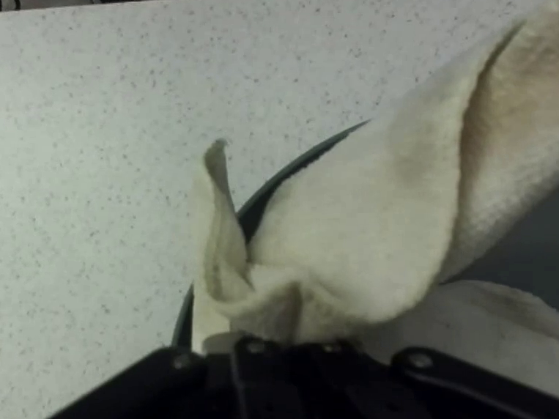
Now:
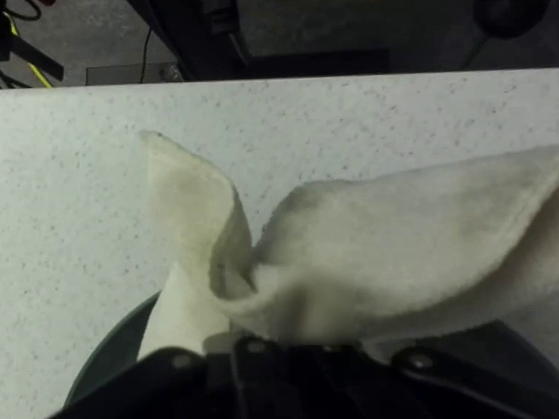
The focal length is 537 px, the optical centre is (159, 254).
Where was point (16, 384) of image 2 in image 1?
[80, 351]
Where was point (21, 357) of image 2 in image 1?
[87, 317]
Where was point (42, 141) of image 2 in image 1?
[109, 62]
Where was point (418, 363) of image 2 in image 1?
on the gripper
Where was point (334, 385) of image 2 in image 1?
on the gripper
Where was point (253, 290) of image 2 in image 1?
moved
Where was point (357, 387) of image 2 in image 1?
on the gripper
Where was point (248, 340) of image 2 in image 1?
on the gripper
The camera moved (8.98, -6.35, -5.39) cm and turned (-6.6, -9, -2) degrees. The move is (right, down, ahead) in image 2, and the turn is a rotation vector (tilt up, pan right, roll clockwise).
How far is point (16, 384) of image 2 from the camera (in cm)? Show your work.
In image 1: (80, 351)
Lens distortion: small
With the camera's turn undone = (80, 351) rotated by (6.6, 9, 2) degrees = (163, 286)
Disparity in x = 163 − 16 = 147 px
Pixels from centre = 163 − 159 = 4 px
Depth = (focal length × move right − pixels from centre × move ahead) ÷ disparity = (537 × 8.98 − 4 × (-5.39)) ÷ 147 = (4822.26 − (-21.56)) ÷ 147 = 4843.82 ÷ 147 = 33.0 cm
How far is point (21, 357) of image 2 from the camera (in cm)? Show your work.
In image 1: (87, 317)
Lens distortion: small
With the camera's turn undone = (87, 317) rotated by (6.6, 9, 2) degrees = (171, 253)
Disparity in x = 171 − 21 = 150 px
Pixels from centre = 171 − 159 = 12 px
Depth = (focal length × move right − pixels from centre × move ahead) ÷ disparity = (537 × 8.98 − 12 × (-5.39)) ÷ 150 = (4822.26 − (-64.68)) ÷ 150 = 4886.94 ÷ 150 = 32.6 cm
